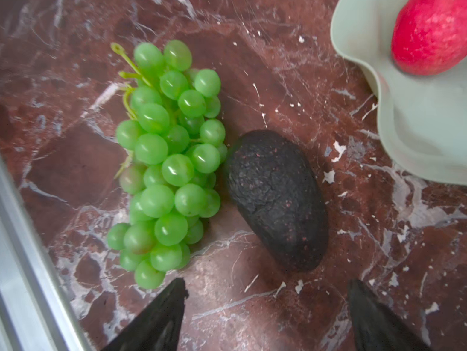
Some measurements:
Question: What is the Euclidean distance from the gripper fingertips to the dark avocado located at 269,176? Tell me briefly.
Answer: 2.0 inches.

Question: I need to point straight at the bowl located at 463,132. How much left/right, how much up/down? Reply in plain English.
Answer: Needs 6.3 inches right and 1.6 inches up to point at the bowl.

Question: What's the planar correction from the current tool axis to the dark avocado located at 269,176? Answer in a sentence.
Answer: The alignment correction needed for the dark avocado located at 269,176 in the end effector's frame is 0.2 inches right and 1.3 inches up.

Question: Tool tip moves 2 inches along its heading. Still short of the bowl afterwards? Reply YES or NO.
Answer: YES

